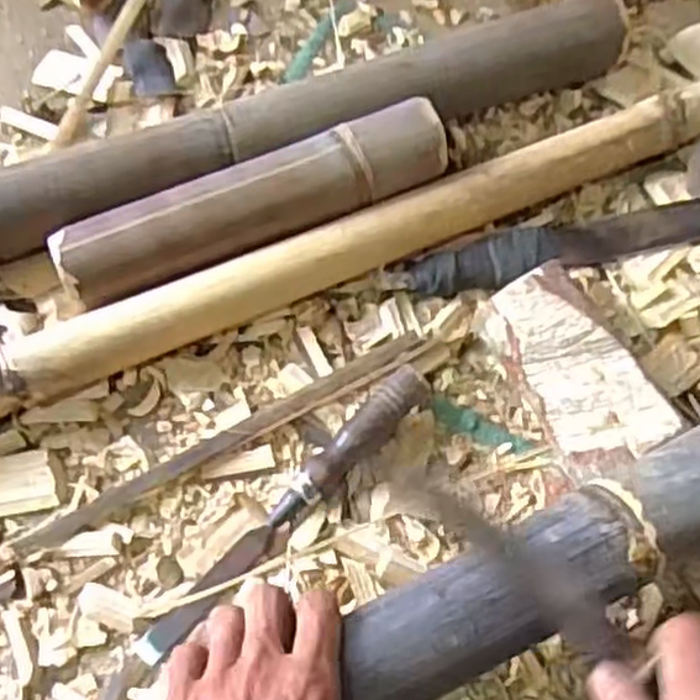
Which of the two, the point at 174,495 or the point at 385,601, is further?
the point at 174,495

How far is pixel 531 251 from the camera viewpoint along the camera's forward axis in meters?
0.612

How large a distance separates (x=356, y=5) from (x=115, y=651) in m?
0.513

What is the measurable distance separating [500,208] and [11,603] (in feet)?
1.334

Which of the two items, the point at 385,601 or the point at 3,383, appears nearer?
the point at 385,601

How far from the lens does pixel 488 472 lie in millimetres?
568

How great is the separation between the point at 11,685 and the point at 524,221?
45.7 cm

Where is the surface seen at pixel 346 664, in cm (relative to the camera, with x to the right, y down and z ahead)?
(-0.2, 15.9, 43.2)

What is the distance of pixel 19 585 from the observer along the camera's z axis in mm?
522

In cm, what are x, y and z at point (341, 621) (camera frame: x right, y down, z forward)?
(-0.5, 14.0, 44.3)

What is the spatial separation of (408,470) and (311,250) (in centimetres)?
15.6

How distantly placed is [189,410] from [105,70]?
272mm

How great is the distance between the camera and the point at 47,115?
2.177 feet

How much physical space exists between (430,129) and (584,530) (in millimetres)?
280

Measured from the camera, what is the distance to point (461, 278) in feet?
1.989

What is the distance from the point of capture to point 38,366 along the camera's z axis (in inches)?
21.13

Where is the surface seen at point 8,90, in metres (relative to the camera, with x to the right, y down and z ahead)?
(-0.259, -0.194, 0.686)

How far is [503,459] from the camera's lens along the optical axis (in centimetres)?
57.1

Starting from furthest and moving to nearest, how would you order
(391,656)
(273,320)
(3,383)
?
(273,320) → (3,383) → (391,656)

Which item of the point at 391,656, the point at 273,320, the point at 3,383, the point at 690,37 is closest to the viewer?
the point at 391,656

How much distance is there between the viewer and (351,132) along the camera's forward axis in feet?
1.919

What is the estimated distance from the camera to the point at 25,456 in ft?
1.836

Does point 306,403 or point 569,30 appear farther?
point 569,30
